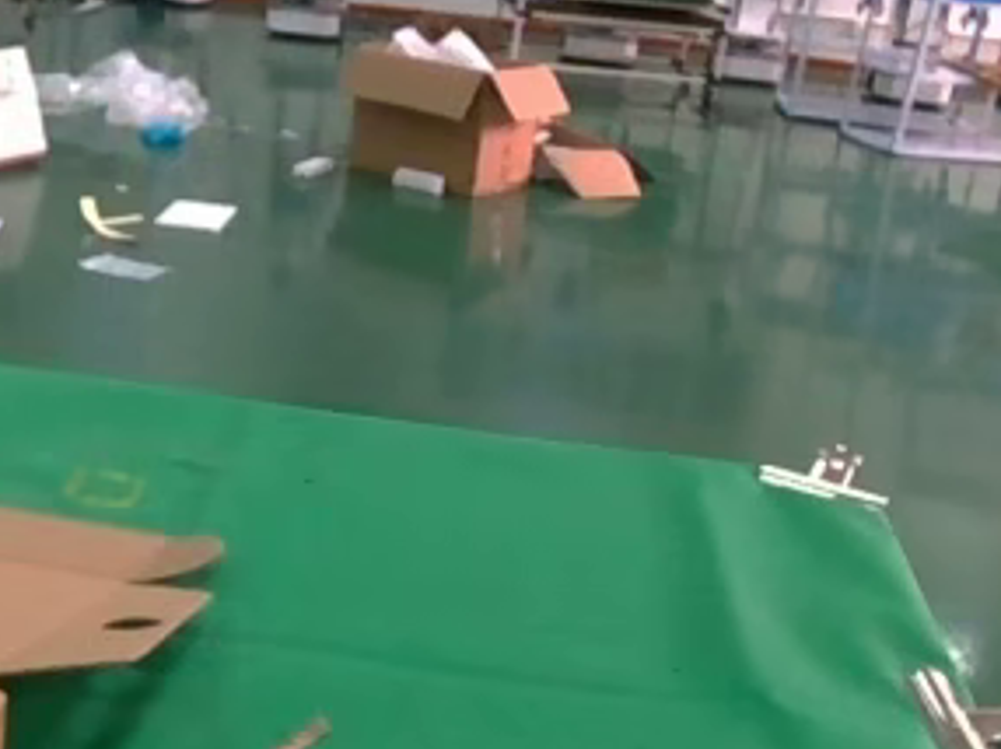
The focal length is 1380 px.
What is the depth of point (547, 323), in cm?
339.9
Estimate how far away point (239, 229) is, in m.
3.810
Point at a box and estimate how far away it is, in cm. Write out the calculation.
Position in the image: (463, 127)
Endpoints: (356, 111), (536, 135)
Size in pixels = √((536 - 356)² + (135 - 111)²) = 182 px
Physical size ≈ 58.7 cm
Depth = focal length × physical size / size in pixels = 1380 × 58.7 / 182 = 445.1 cm
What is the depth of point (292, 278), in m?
3.498
